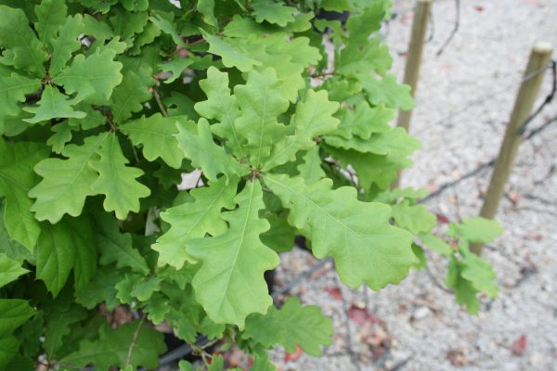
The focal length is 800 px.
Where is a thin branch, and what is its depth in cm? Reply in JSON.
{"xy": [135, 339], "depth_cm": 84.4}
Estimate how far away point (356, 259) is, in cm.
67.6
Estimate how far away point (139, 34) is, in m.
0.737
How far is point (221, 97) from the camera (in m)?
0.696
